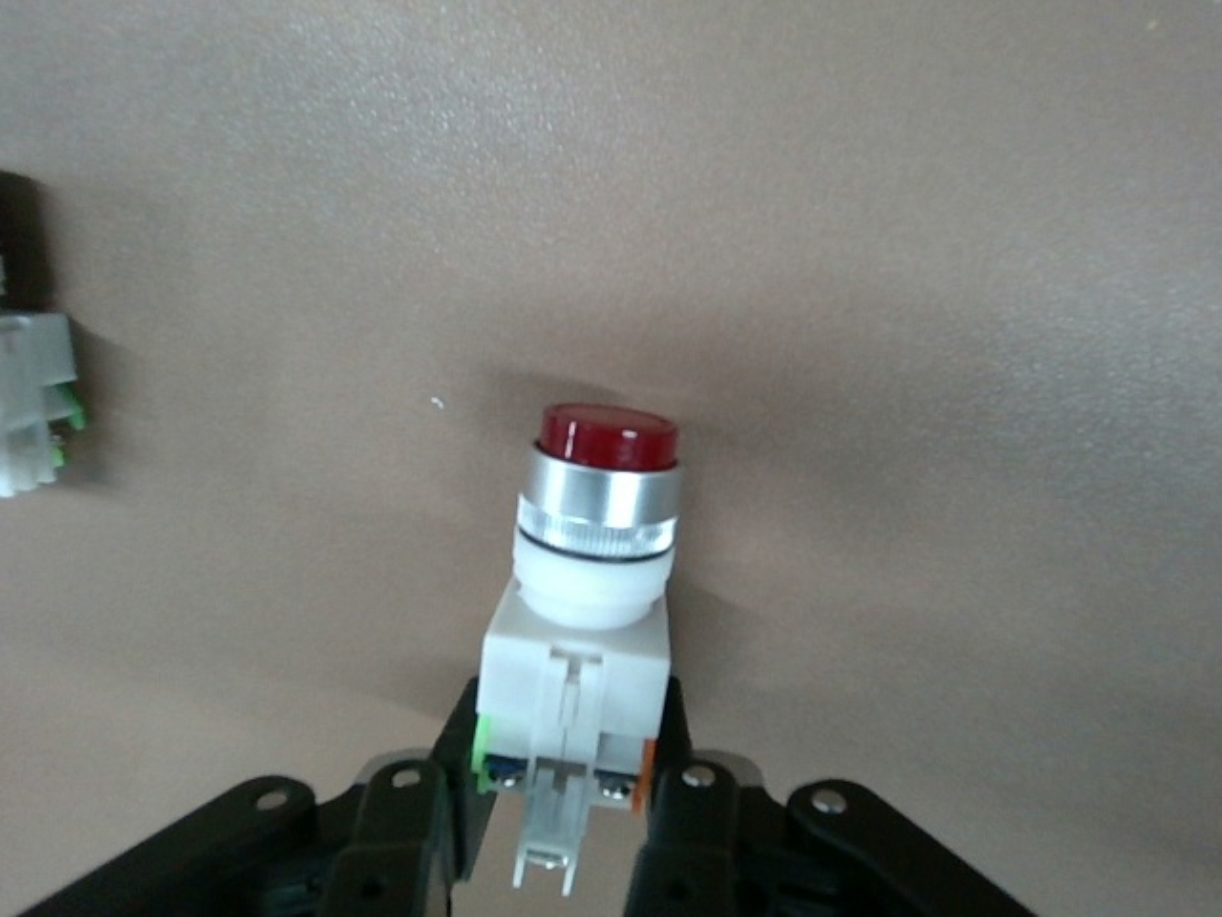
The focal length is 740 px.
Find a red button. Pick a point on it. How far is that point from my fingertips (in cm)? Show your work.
Where the fingertips would meet: pixel (570, 746), depth ≈ 16.4 cm
Red button: pixel (608, 438), depth ≈ 11.6 cm
Ahead = object depth - fingertip depth = 11.6 - 16.4 = -4.8 cm
Right of the fingertips ≈ 0.9 cm
Down from the fingertips ≈ -6.7 cm
Straight-line distance = sqrt(ahead^2 + right^2 + down^2) = sqrt((-4.8)^2 + 0.9^2 + (-6.7)^2) = 8.3 cm
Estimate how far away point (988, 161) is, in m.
0.129
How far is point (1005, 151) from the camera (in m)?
0.128
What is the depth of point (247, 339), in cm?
15.1
